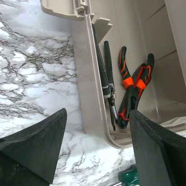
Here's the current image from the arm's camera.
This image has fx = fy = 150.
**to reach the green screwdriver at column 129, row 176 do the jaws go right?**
Yes

